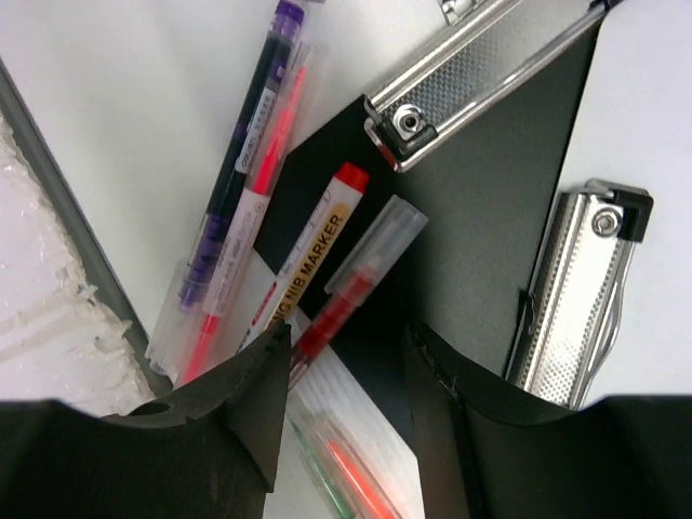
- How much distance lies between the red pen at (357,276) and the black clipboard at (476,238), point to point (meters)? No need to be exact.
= 0.04
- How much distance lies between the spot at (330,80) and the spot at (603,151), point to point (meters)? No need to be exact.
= 0.10
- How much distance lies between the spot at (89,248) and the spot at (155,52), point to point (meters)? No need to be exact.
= 0.08
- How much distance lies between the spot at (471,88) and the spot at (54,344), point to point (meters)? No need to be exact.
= 0.18
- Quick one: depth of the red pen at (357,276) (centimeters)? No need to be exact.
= 15
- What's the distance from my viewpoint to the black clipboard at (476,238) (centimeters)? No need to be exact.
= 15
